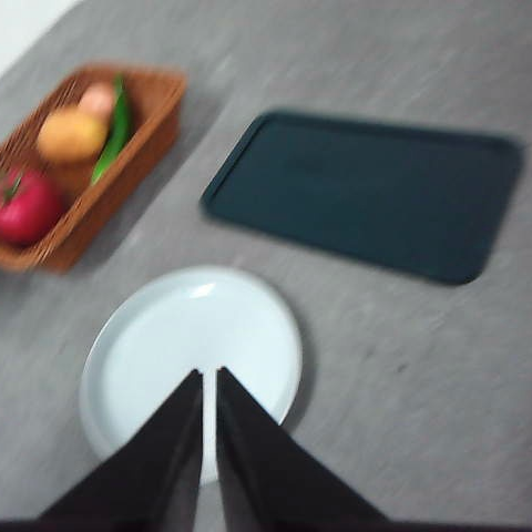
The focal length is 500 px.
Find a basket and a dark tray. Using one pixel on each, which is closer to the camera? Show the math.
Basket: pixel (155, 91), depth: about 59.5 cm
Dark tray: pixel (411, 200), depth: about 43.9 cm
Depths: 43.9 < 59.5
Closer to the camera: dark tray
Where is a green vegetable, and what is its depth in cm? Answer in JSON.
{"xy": [115, 133], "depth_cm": 58.7}
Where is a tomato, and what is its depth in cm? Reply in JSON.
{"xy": [24, 205], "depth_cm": 50.9}
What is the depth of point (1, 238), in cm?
56.5
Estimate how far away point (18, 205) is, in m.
0.507
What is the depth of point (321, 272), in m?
0.434
